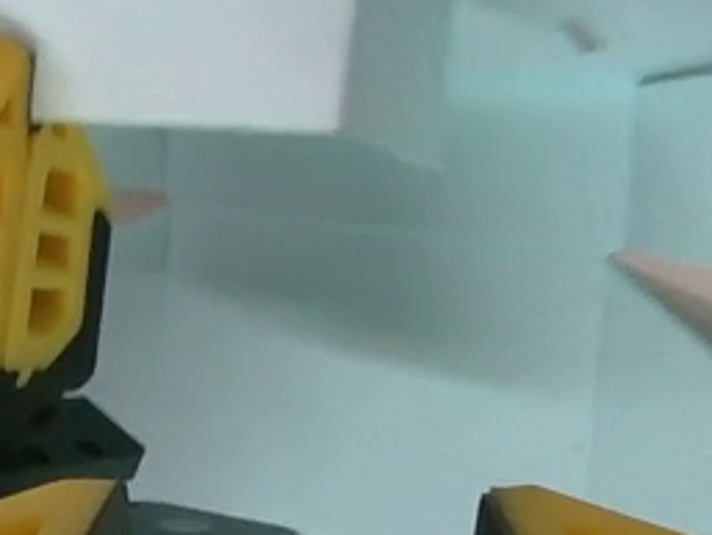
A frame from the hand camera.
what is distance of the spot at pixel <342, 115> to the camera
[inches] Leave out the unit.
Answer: 6.3
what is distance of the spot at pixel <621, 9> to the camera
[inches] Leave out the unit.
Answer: 7.6
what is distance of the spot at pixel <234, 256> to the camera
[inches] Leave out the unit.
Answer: 12.3
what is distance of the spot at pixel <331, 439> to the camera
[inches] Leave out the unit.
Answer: 11.5
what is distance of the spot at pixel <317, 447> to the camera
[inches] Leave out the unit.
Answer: 11.6
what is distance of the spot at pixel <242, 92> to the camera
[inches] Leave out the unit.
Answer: 6.7
